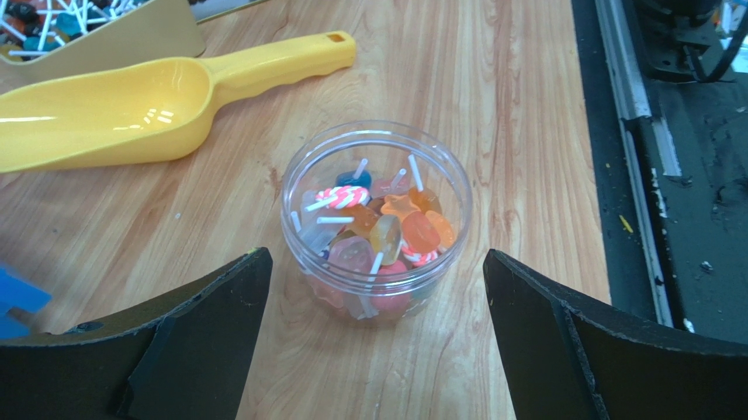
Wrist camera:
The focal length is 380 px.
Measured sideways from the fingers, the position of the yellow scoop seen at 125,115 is 15.0 centimetres left.
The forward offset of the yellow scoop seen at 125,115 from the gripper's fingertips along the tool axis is 10.5 centimetres.
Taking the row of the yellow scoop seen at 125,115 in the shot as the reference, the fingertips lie below it.
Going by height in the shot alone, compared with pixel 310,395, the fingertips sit higher.
